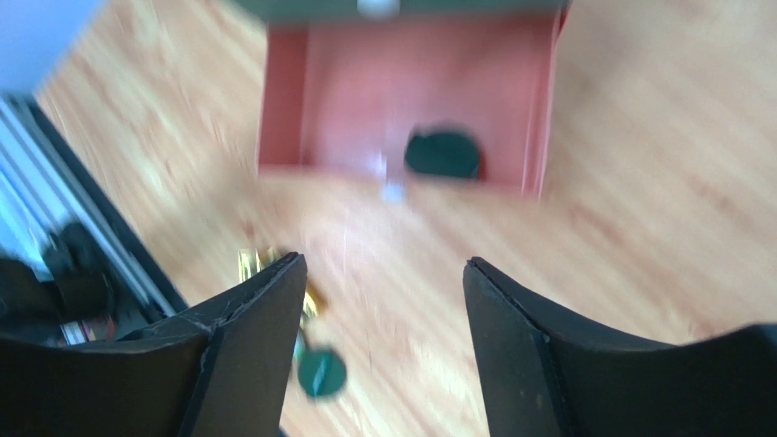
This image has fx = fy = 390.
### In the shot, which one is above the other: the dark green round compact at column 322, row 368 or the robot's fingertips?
the robot's fingertips

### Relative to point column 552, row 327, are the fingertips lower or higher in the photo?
higher

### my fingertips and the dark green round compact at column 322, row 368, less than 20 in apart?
yes

